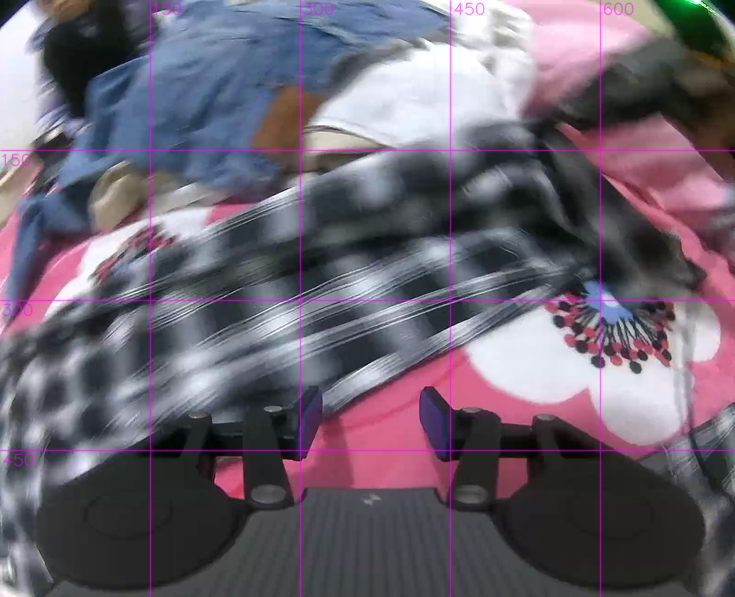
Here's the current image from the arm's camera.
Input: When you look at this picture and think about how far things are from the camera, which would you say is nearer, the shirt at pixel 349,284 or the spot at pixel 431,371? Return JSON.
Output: {"result": "spot at pixel 431,371"}
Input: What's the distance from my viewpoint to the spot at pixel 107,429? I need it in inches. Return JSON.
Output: {"result_in": 6.6}
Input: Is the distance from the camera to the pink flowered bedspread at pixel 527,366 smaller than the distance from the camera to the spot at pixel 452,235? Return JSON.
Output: {"result": true}
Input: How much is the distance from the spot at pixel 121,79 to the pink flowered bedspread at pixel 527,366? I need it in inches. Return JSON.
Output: {"result_in": 17.8}
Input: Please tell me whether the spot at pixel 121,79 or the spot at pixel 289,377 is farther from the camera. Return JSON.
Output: {"result": "spot at pixel 121,79"}
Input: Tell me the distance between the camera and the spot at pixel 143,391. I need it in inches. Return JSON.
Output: {"result_in": 7.2}
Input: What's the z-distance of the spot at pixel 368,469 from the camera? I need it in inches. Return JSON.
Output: {"result_in": 6.3}
